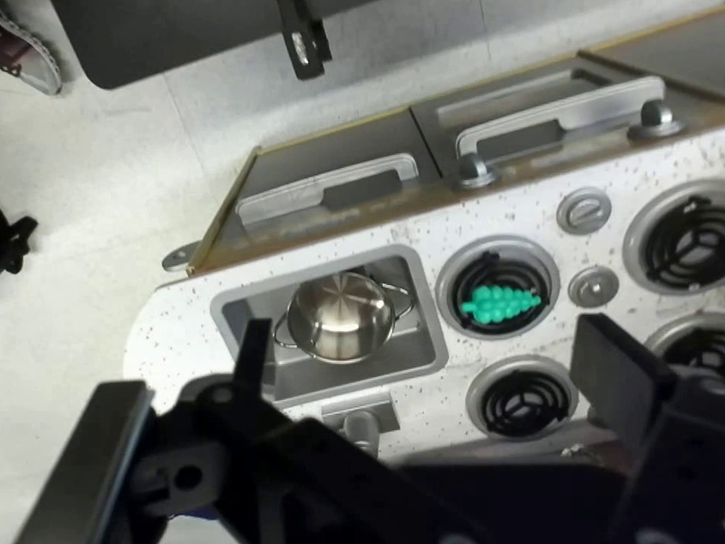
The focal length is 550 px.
Let me check the distance from the white stove @ [443, 409] to the blue toy @ [501, 304]. Give it in cm.
Answer: Best guess: 19.3 cm.
Let me check the distance from the spot at [305, 452] to the pot @ [341, 317]. Give it in cm.
Answer: Best guess: 59.6 cm.
Let me check the distance from the spot at [60, 240] to the spot at [35, 353]. Give it in cm.
Answer: Best guess: 37.6 cm.
Let me check the distance from the spot at [722, 92] to the spot at [485, 31]. Give it in cm.
Answer: Best guess: 54.4 cm.
